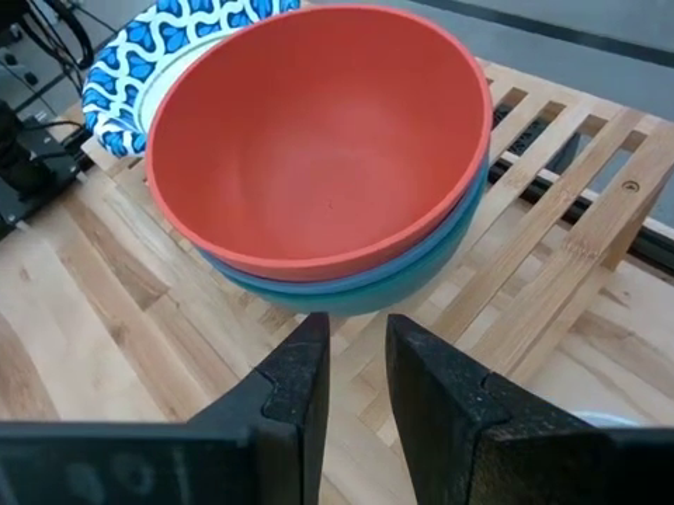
Operator: Pick the farther one: point x=589, y=378 or point x=406, y=190.
Robot: Point x=589, y=378.
Operator: What's the range from the camera to point x=344, y=183? [m] Roughly is fine.
Robot: Roughly 0.24 meters.
Operator: Need the closer of point x=451, y=396 and point x=146, y=347 to the camera.
Robot: Point x=451, y=396.
